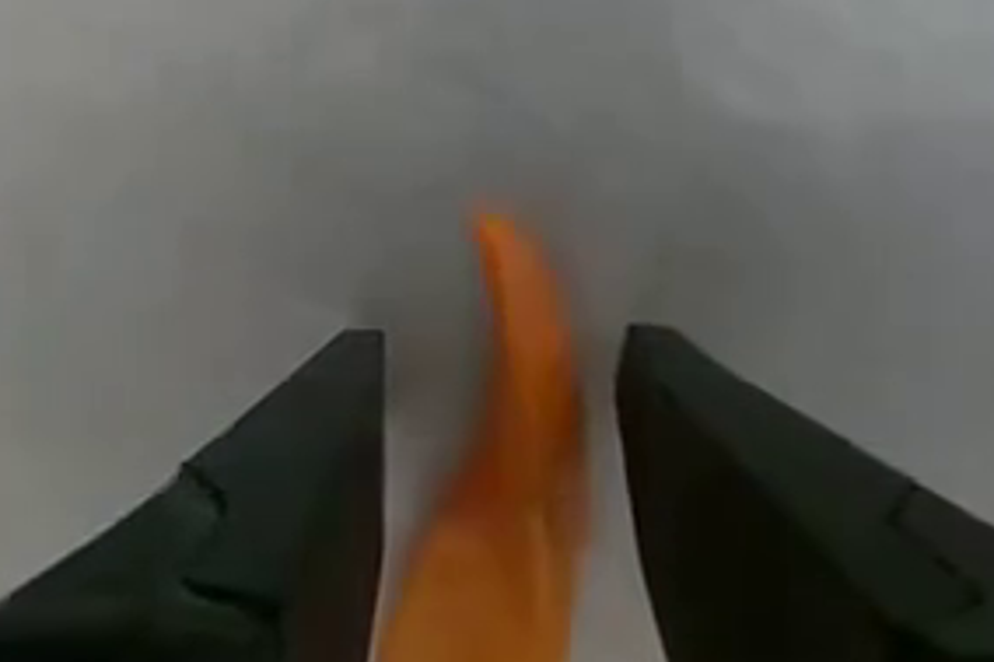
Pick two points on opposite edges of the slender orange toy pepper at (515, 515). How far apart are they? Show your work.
Real size ≈ 1.4 cm
Edges: (443, 499), (583, 530)
Size in the image = sqrt((583 - 443)^2 + (530 - 499)^2) = 143 px
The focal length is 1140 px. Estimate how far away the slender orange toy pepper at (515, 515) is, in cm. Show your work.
Distance = focal length * real size / size in the image = 1140 * 1.4 / 143 = 11.2 cm
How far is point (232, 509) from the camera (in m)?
0.069
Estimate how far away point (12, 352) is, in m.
0.113
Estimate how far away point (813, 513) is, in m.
0.071
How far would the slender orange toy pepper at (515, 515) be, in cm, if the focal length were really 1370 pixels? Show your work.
Distance = focal length * real size / size in the image = 1370 * 1.4 / 143 = 13.4 cm
